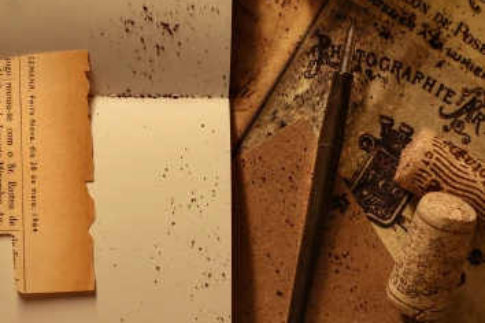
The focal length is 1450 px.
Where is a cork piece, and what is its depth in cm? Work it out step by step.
Location: (432, 256)
Edge pixels: (411, 315), (454, 196)
Apparent size = sqrt((454 - 411)^2 + (315 - 196)^2) = 127 px
Real size ≈ 4.6 cm
Distance = focal length * real size / apparent size = 1450 * 4.6 / 127 = 52.5 cm
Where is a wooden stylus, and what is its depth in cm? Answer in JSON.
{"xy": [313, 225], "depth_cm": 55.0}
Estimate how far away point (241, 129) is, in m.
0.56
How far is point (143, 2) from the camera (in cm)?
54.5
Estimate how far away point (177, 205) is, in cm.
54.6
